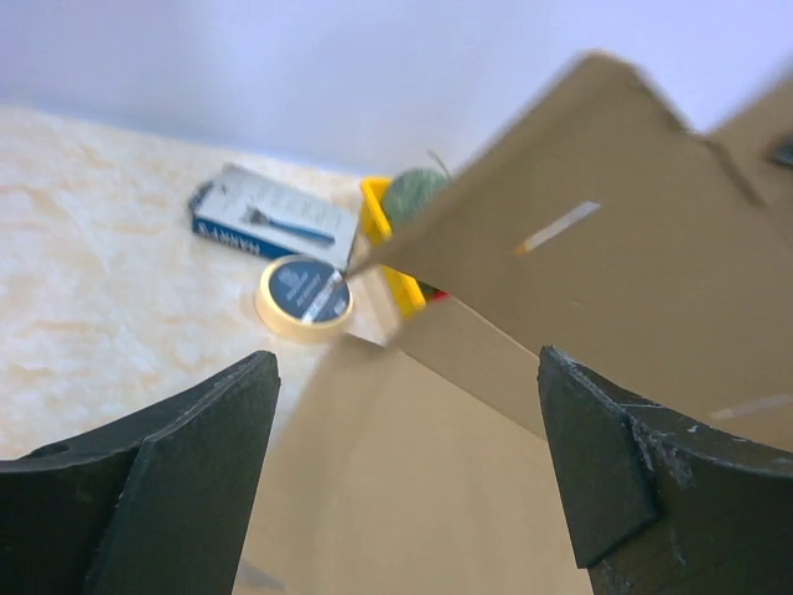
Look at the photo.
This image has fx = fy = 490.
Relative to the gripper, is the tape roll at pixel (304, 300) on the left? yes
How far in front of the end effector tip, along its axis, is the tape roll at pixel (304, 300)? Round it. 10 in
